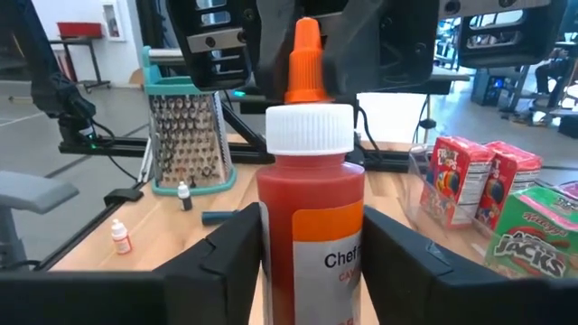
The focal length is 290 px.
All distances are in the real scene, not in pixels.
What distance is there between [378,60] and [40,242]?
2169 millimetres

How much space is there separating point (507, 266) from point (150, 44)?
63.9 cm

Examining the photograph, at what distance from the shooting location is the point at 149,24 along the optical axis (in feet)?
1.76

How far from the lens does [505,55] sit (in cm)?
14.0

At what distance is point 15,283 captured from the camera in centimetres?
3.4

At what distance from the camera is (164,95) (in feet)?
1.56

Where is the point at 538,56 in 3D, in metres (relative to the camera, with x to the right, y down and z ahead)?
(0.115, -0.050, 0.132)

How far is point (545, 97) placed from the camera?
3.77 metres

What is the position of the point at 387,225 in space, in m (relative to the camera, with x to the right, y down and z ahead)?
(0.029, 0.017, 0.085)

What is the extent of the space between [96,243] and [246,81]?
366 mm

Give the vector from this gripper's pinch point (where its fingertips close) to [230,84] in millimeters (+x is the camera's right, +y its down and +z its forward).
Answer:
(-45, -68, 72)

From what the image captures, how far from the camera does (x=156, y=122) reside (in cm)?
49.6

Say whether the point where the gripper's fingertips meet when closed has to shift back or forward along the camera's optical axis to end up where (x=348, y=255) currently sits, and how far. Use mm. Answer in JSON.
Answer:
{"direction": "back", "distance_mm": 21}

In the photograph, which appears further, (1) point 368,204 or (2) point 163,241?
(1) point 368,204

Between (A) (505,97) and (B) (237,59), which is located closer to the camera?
(B) (237,59)

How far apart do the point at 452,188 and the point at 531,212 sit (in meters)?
0.14

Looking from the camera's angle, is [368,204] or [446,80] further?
[446,80]

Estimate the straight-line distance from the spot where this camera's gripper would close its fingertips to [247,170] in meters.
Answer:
0.52

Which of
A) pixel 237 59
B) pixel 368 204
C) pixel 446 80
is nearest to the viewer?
pixel 237 59

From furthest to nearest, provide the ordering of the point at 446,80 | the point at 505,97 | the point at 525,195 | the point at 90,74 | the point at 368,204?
the point at 90,74 → the point at 505,97 → the point at 446,80 → the point at 368,204 → the point at 525,195

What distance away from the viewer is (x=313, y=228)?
8.5cm

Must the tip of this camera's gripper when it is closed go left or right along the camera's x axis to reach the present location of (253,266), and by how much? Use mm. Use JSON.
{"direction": "left", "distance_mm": 20}

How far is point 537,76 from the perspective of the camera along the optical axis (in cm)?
385.2

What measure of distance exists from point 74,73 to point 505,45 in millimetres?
6015

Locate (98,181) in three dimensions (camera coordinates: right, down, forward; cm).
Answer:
(-147.8, 13.2, 229.3)

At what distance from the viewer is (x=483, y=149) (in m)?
0.40

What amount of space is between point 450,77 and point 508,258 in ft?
2.54
